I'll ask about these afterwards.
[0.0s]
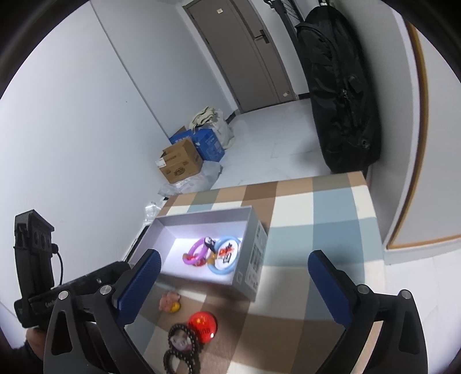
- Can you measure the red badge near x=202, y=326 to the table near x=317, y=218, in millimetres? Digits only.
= 201
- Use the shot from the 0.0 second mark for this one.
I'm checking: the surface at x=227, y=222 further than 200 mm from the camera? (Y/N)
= Y.
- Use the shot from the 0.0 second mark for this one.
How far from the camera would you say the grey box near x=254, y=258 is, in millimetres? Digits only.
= 187
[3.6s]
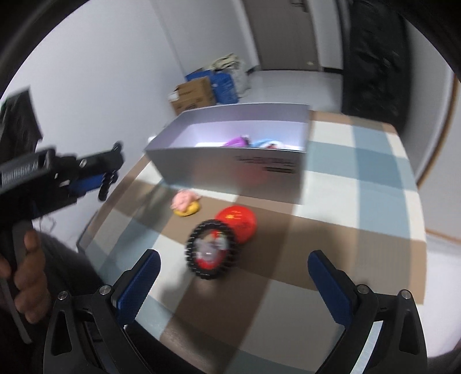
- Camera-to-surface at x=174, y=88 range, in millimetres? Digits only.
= 1056
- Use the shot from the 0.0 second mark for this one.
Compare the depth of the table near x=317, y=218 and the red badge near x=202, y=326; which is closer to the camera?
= red badge
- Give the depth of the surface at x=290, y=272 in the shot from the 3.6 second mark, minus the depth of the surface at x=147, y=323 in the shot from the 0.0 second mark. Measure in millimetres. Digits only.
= -68
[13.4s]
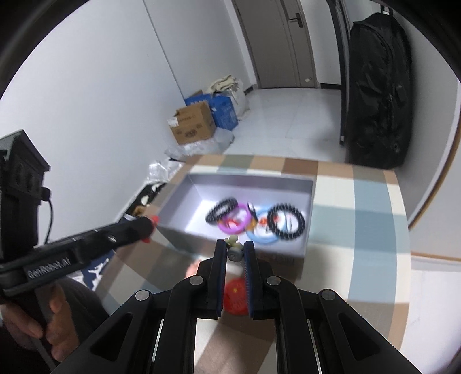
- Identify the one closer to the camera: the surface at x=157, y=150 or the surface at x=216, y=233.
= surface at x=216, y=233
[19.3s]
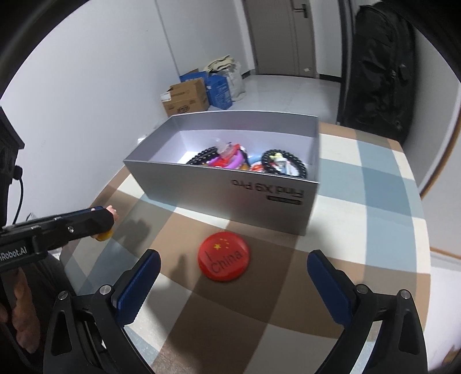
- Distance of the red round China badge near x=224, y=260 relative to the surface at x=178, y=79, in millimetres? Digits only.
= 1389
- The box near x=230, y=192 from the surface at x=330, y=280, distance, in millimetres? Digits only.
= 88
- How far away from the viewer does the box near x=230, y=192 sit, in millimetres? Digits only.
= 129
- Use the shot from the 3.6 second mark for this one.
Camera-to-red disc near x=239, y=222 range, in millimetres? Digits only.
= 160
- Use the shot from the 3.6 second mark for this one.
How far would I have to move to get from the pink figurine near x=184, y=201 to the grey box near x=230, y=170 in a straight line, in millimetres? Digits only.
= 59
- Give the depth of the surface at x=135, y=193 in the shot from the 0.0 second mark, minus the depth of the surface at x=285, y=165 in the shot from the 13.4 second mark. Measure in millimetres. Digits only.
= 742
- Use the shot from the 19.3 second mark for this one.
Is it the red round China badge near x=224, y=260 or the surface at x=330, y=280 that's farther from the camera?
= red round China badge near x=224, y=260
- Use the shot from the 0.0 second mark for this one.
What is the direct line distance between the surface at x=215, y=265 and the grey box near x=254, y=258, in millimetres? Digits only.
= 71
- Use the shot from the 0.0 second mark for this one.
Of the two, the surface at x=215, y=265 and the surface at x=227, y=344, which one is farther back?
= surface at x=215, y=265
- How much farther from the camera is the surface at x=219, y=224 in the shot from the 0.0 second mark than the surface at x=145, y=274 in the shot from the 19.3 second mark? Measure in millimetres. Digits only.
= 165
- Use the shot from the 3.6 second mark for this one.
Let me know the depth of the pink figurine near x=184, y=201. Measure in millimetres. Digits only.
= 179
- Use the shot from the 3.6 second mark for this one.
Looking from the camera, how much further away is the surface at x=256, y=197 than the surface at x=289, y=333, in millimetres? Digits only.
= 84
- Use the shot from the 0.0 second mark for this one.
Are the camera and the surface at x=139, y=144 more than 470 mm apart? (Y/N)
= Y.
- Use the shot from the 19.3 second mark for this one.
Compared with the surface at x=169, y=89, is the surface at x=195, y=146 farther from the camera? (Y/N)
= N.
